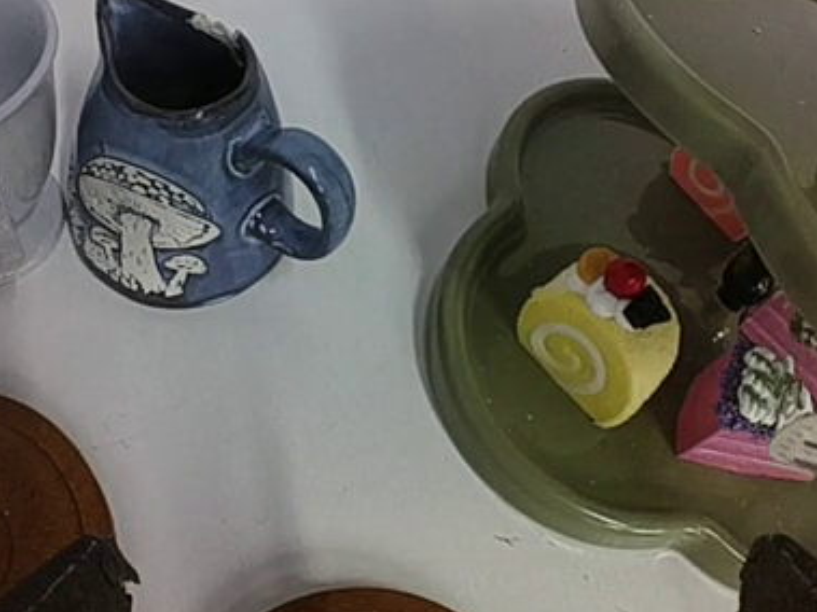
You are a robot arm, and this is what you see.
Which side of the frame, right or left, holds the yellow roll cake?
[a] right [b] left
a
Suppose the yellow roll cake is slid to the left in the camera's view while the gripper stays still. Relative to the gripper, is the yellow roll cake moving away from it or toward it?
[a] away from it [b] toward it
b
